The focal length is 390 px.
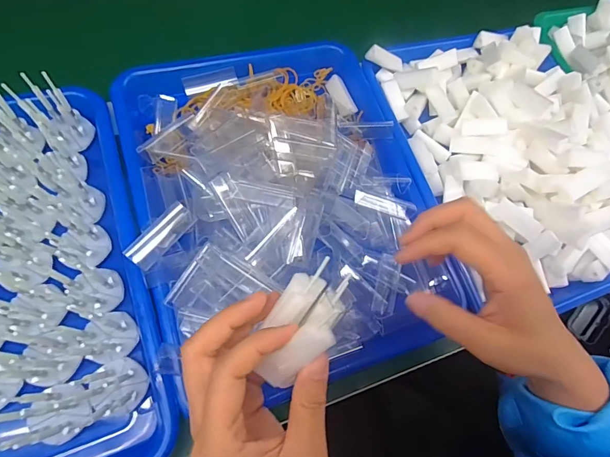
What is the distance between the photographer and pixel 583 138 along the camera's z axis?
38.1 cm

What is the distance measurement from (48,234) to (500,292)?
1.129 feet

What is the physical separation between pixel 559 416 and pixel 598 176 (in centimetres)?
23.3

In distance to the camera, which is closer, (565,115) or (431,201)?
(431,201)

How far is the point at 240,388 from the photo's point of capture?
20.1cm

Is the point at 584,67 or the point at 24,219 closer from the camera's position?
the point at 24,219

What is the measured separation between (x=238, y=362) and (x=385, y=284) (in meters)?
0.17

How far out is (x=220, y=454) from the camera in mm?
190

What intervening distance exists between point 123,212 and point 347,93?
0.834ft

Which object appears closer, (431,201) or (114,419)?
(114,419)

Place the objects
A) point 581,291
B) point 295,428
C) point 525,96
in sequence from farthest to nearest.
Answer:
point 525,96 > point 581,291 > point 295,428

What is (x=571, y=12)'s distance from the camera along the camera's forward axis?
49.1 centimetres

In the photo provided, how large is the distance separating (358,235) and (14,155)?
11.77 inches

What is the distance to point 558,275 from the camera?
0.35 m

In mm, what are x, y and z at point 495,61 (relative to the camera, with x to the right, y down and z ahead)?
(218, -190, 419)

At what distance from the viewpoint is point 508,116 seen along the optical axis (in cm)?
40.2

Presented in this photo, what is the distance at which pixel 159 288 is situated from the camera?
1.036 ft

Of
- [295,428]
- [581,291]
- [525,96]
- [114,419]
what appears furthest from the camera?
[525,96]

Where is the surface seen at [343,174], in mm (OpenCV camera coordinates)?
(37, -50, 357)

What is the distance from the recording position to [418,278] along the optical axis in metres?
0.34

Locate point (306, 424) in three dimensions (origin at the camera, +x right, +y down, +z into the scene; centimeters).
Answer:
(0.2, 10.5, 20.7)

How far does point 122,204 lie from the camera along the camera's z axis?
341 millimetres

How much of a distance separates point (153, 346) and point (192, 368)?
0.10 m
